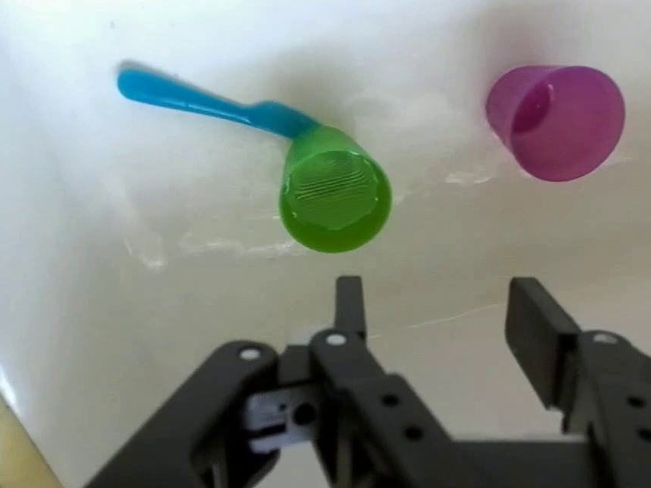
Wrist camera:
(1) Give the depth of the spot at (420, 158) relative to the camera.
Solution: 454 mm.
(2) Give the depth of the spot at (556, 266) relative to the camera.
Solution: 504 mm.
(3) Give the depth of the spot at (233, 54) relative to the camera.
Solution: 407 mm.
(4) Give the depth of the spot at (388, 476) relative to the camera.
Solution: 80 mm.
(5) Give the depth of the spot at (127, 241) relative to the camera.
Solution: 460 mm.
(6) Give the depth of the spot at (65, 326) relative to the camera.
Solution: 393 mm.
